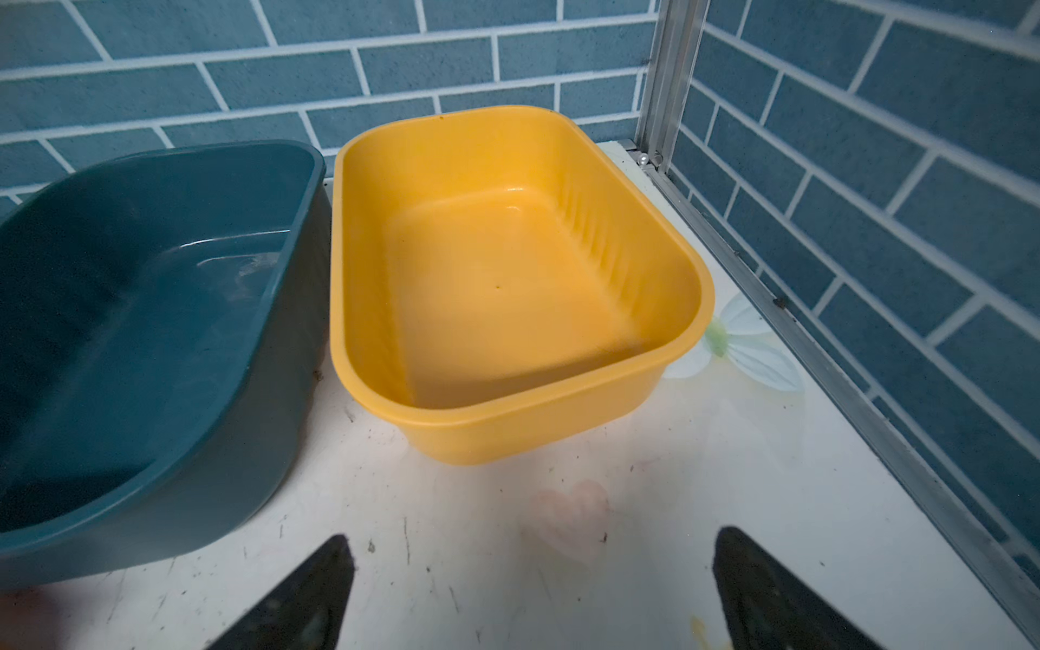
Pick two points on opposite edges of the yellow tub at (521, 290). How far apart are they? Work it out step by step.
True size ≈ 16.4 cm
Opposite edges: (331, 309), (694, 251)
Size in pixels = sqrt((694 - 331)^2 + (309 - 251)^2) = 368 px
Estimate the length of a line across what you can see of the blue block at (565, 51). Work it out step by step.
True size ≈ 15.7 cm
Opposite edges: (500, 58), (650, 43)
Size in pixels = sqrt((650 - 500)^2 + (58 - 43)^2) = 151 px
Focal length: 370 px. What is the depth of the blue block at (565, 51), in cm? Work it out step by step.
Distance = focal length * true size / size in pixels = 370 * 15.7 / 151 = 38.5 cm
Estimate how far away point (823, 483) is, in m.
0.175
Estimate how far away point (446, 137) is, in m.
0.285
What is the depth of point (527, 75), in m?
0.370
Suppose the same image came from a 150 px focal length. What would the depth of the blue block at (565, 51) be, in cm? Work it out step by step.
Distance = focal length * true size / size in pixels = 150 * 15.7 / 151 = 15.6 cm
